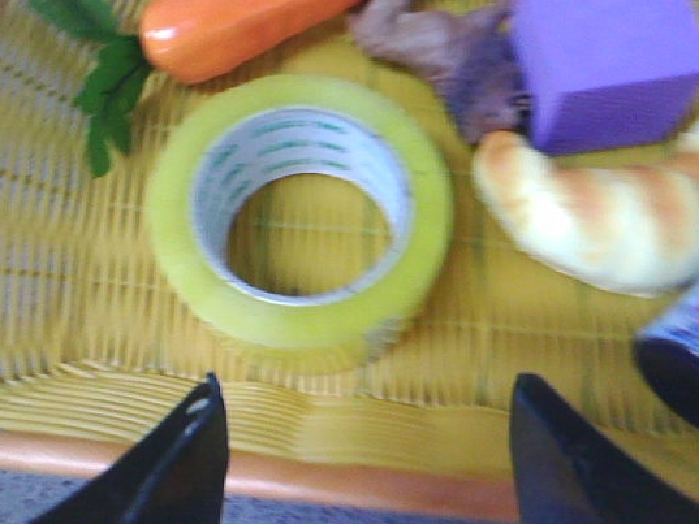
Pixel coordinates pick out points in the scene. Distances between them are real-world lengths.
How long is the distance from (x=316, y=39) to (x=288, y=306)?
0.167 meters

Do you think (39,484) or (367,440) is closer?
(367,440)

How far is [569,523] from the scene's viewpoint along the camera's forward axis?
0.086m

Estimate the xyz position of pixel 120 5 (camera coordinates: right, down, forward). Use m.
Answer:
(-0.115, -0.128, 0.322)

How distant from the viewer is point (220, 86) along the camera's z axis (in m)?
0.314

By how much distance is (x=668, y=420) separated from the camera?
0.248 m

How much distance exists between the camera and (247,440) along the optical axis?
0.205 m

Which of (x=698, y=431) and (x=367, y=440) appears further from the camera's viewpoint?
(x=698, y=431)

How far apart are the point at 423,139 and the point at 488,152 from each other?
1.73 inches

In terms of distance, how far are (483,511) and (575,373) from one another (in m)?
0.098

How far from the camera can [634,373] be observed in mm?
256

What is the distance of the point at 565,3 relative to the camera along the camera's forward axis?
0.256m

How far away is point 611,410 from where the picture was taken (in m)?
0.252

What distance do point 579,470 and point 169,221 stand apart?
182 millimetres

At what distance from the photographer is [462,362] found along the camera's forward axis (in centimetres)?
26.1

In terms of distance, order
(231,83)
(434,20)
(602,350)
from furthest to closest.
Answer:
(231,83)
(434,20)
(602,350)

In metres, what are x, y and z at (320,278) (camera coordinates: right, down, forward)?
(-0.012, 0.007, 0.278)

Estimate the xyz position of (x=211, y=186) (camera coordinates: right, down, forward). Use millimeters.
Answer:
(-54, -30, 250)

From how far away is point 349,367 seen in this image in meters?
0.251

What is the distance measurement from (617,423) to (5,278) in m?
0.243

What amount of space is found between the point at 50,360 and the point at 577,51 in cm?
24.1

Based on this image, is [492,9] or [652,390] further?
[492,9]

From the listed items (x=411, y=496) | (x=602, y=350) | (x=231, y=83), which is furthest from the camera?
(x=231, y=83)
